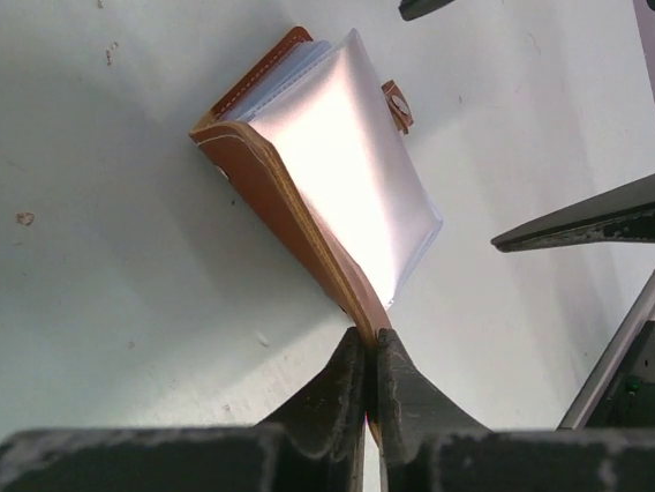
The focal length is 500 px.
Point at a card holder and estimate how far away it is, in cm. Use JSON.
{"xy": [298, 138], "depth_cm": 16.5}
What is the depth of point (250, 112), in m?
0.158
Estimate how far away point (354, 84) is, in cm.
17.7
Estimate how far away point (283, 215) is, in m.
0.178
